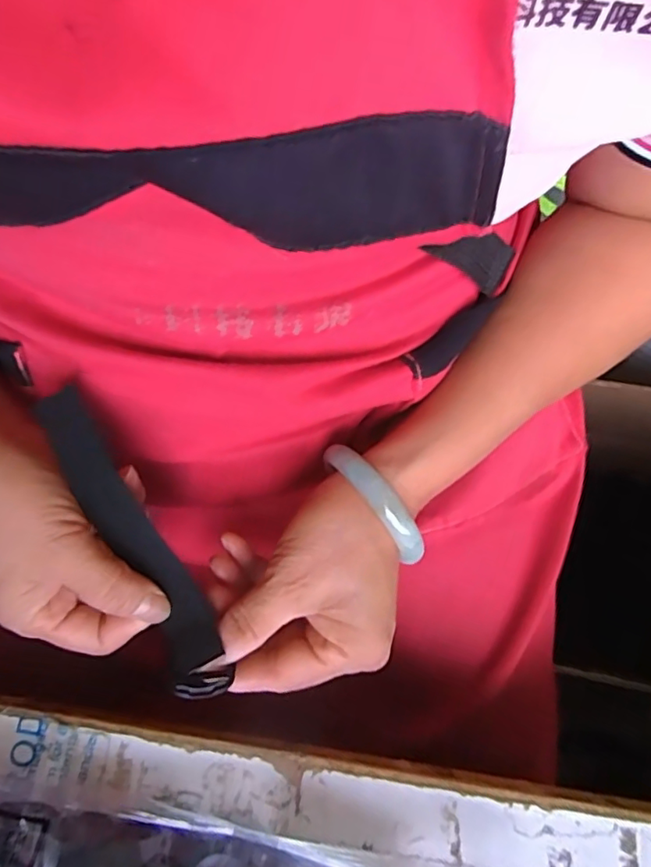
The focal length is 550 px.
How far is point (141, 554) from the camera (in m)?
0.246
